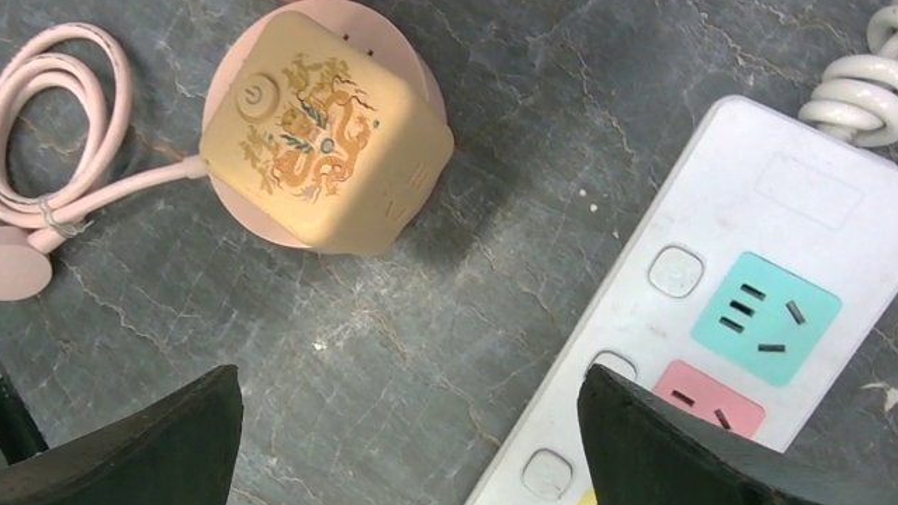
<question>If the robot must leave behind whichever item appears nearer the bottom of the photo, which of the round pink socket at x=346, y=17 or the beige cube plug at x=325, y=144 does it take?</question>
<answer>The round pink socket.</answer>
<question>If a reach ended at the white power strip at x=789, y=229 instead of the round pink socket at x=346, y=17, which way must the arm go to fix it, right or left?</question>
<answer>Left.</answer>
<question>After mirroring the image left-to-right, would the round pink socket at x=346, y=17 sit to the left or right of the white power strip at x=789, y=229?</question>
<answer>Right.</answer>
